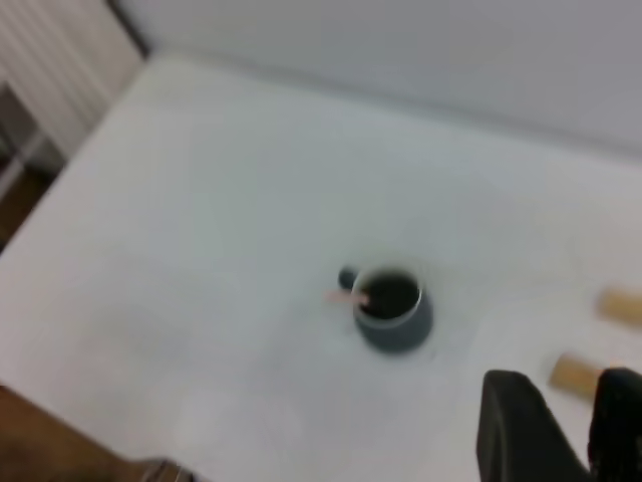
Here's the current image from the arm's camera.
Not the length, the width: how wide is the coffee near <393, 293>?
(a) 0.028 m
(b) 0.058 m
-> (b)
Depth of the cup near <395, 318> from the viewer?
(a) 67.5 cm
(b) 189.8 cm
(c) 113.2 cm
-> (a)
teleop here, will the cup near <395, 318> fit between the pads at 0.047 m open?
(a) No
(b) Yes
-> (a)
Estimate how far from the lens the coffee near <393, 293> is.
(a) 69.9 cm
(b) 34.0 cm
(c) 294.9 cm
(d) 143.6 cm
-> (a)
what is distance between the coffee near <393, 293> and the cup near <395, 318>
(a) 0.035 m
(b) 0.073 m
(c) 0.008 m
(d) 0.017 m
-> (a)
